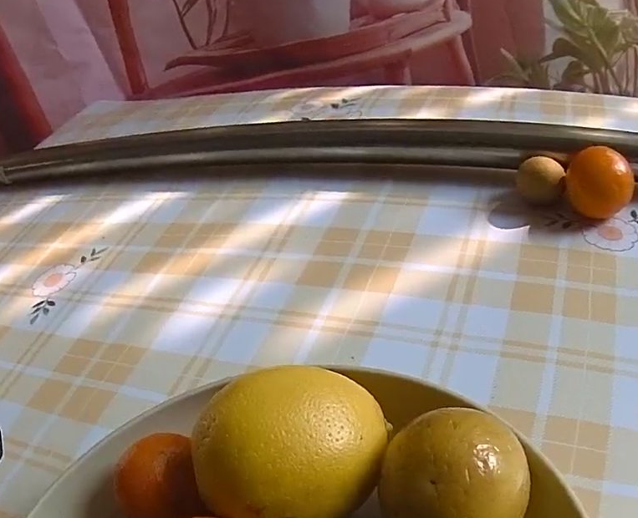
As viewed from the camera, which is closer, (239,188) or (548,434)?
(548,434)

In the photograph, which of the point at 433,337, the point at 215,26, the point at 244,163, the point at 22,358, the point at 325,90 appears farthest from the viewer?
the point at 215,26

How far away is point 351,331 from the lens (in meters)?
0.270

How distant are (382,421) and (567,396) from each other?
0.277 feet

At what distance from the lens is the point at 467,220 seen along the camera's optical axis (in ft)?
1.049

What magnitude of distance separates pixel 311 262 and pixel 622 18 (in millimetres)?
710

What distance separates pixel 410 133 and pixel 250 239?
112mm

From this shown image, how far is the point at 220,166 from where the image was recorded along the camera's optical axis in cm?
42.5

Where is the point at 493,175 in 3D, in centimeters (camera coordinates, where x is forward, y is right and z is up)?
(35.0, 10.1, 5.0)

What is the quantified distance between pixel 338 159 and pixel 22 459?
246 millimetres

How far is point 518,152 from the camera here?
1.091ft

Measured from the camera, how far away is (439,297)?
0.907ft

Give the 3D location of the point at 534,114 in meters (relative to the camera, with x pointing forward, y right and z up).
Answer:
(0.407, 0.150, 0.103)

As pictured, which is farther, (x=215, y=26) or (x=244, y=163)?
(x=215, y=26)

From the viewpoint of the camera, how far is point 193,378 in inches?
10.44

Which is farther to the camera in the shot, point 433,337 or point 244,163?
point 244,163

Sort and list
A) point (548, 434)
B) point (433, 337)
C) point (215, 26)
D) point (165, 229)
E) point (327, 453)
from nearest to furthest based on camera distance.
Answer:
point (327, 453), point (548, 434), point (433, 337), point (165, 229), point (215, 26)

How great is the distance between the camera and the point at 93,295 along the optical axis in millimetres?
334

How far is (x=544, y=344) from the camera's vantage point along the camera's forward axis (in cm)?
24.3

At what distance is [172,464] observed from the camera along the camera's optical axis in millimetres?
189

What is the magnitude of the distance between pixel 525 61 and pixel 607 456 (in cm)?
69.7

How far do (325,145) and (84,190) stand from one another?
0.192 meters

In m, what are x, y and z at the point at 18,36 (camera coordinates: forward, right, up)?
(0.599, -0.310, 0.259)
